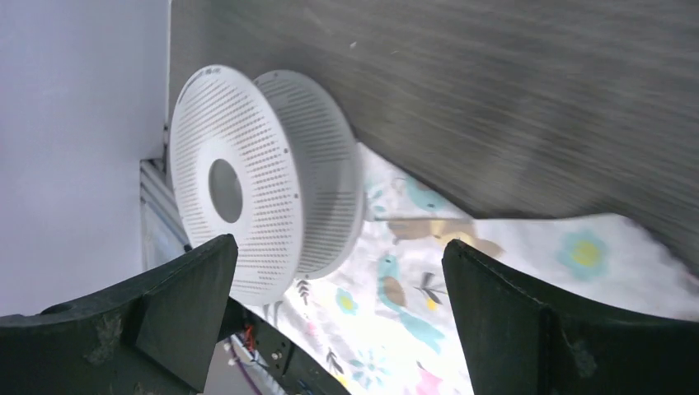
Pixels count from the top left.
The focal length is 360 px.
camera-to-pale grey two-disc spool located at [311, 117] distance: 30 cm
fingertip distance (the white cloth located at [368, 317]): 17 cm
